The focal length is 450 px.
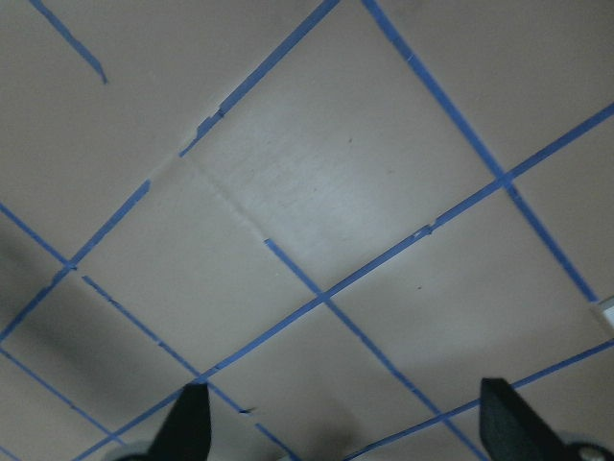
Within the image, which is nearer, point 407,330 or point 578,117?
point 578,117

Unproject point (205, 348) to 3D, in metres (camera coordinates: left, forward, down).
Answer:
(0.143, 0.620, 0.163)

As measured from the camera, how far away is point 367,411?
0.629m

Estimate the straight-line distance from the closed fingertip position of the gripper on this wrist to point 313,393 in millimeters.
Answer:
498

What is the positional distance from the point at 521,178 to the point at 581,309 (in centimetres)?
18.1

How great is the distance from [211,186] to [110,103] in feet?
0.446

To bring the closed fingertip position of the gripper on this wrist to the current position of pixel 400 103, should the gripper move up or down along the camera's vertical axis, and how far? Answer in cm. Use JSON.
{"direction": "up", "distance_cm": 18.1}

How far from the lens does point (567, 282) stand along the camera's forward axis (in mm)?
491

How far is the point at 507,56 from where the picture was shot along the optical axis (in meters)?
0.399

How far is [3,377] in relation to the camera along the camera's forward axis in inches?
28.38

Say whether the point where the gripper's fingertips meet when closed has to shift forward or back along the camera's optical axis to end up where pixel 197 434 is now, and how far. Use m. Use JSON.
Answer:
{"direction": "back", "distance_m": 0.030}

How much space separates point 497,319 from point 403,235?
0.157 meters

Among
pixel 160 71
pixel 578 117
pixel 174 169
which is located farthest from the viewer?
pixel 174 169

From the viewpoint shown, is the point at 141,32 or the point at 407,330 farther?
the point at 407,330

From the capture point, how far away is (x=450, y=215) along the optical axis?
476 mm

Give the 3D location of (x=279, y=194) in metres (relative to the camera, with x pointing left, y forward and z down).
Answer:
(0.033, 0.494, -0.040)

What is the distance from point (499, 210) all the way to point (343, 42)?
232 mm

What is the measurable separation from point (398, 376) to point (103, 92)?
49.3 cm

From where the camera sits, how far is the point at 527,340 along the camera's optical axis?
1.751ft

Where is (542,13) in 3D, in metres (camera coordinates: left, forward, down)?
(-0.200, 0.380, -0.185)

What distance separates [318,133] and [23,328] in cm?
53.7

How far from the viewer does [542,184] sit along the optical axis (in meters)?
0.446

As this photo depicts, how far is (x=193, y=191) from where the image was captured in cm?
50.9

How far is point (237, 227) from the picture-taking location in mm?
521

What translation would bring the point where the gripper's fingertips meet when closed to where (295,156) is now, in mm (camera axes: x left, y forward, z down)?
(26, 311, -136)

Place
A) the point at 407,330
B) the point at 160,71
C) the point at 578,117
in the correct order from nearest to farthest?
the point at 578,117 < the point at 160,71 < the point at 407,330

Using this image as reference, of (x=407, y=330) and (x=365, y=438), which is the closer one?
(x=407, y=330)
